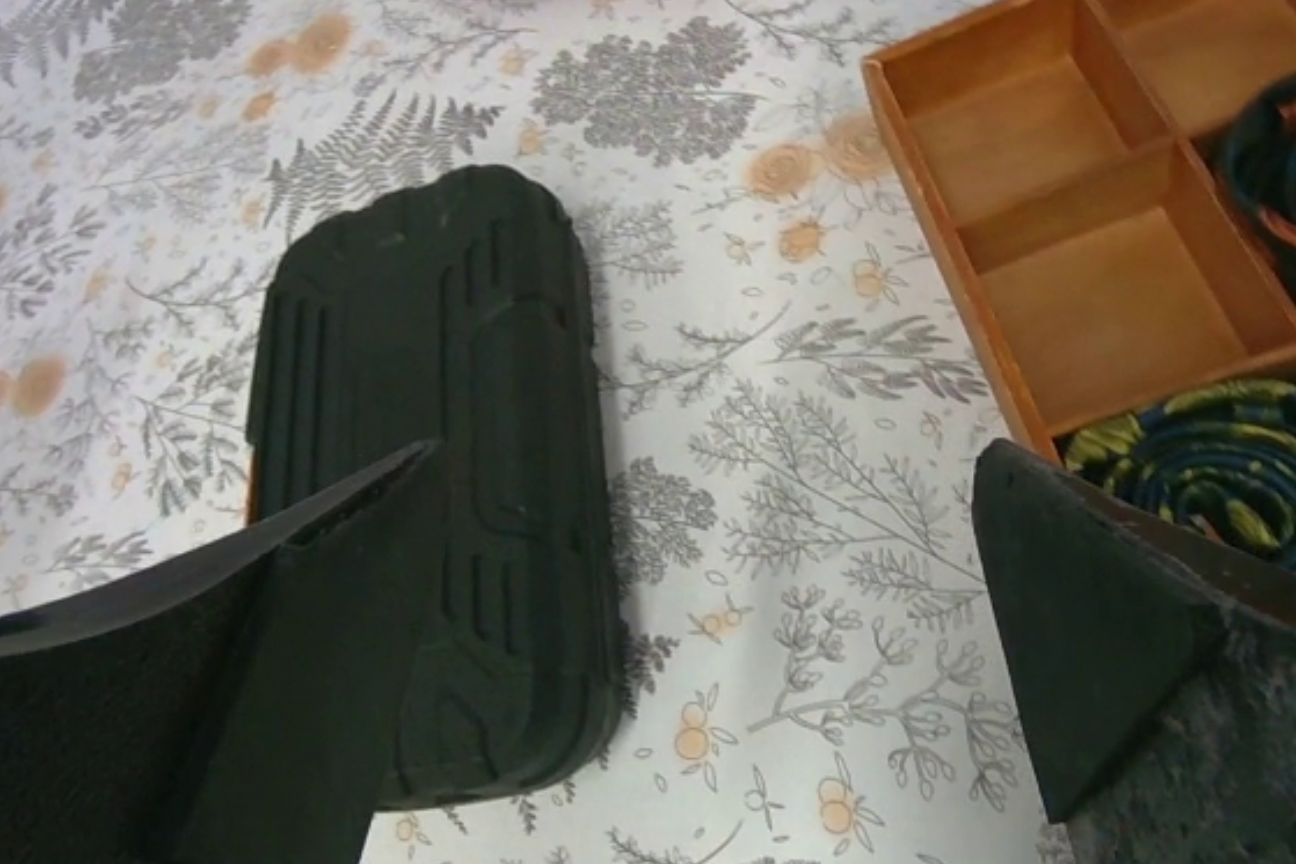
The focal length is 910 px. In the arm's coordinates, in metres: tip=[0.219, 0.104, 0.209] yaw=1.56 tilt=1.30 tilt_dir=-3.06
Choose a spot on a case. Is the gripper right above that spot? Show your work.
Case: pixel (430, 316)
Spot straight below the gripper: (897, 615)
Error right in the picture ≈ -0.166 m
Error up in the picture ≈ 0.115 m
Picture right, in the arm's axes = (cos(yaw), sin(yaw)) = (cos(1.56), sin(1.56)) = (0.011, 1.000)
Picture up, in the arm's axes = (-sin(yaw), cos(yaw)) = (-1.000, 0.011)
Move = error right * picture right + error up * picture up = -0.166 * (0.011, 1.000) + 0.115 * (-1.000, 0.011) = (-0.117, -0.165) m
Goal = tip + move = (0.219, 0.104) + (-0.117, -0.165) = (0.102, -0.061) m
Length of the move = sqrt((-0.117)^2 + (-0.165)^2) = 0.202 m
Lined up (within 0.02 m)? 0.202 >= 0.02, so no
